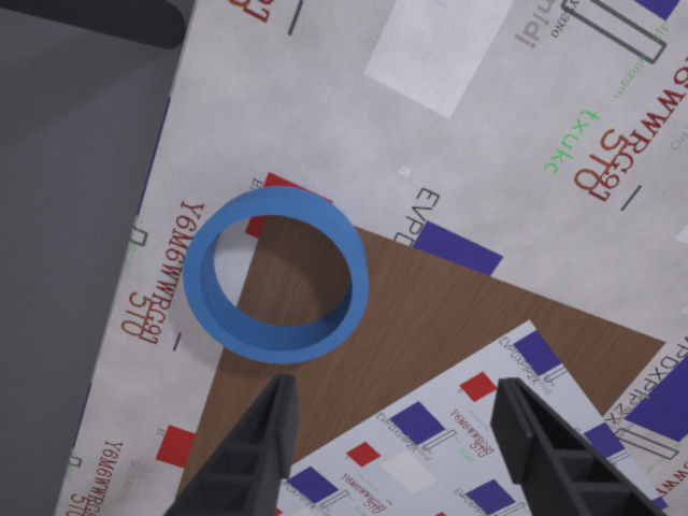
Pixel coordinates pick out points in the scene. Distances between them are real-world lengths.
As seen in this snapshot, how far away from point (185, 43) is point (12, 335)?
134.8 centimetres

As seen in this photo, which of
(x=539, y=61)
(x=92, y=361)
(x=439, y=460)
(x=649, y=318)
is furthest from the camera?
(x=92, y=361)

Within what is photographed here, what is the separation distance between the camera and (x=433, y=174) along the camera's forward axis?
0.195 meters

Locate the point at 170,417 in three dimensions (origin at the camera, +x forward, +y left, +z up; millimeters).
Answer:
(258, 116, -106)

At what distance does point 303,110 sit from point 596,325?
205mm

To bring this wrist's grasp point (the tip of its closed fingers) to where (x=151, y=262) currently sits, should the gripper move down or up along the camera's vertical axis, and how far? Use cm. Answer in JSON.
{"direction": "up", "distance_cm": 3.4}

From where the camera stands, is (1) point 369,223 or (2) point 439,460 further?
(2) point 439,460

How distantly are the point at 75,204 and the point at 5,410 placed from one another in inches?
30.92

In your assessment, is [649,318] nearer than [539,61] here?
No

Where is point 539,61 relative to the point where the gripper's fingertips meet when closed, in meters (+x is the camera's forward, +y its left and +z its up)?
(0.074, -0.075, 0.126)

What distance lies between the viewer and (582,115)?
0.604 ft

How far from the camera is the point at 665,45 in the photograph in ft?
0.567

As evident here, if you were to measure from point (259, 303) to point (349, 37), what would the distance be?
14.4 cm

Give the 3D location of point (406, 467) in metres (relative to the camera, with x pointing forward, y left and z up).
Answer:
(0.274, -0.044, -0.148)

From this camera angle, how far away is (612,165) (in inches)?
7.60

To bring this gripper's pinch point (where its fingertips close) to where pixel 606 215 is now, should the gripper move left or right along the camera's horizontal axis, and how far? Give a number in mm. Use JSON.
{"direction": "right", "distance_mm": 124}

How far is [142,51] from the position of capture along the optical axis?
2.762 ft

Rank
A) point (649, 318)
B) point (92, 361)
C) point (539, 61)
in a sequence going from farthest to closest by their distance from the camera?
1. point (92, 361)
2. point (649, 318)
3. point (539, 61)

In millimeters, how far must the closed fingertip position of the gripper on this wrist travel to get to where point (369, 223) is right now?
118

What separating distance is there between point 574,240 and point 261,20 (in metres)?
0.190

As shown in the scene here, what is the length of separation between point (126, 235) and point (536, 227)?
3.427ft

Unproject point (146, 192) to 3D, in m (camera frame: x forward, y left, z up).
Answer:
(0.199, 0.101, 0.033)

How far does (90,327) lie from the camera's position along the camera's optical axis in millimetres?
1117

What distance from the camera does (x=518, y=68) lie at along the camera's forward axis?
0.579ft

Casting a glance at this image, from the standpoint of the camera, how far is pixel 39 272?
3.443 feet

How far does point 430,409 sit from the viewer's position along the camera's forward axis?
25.3cm
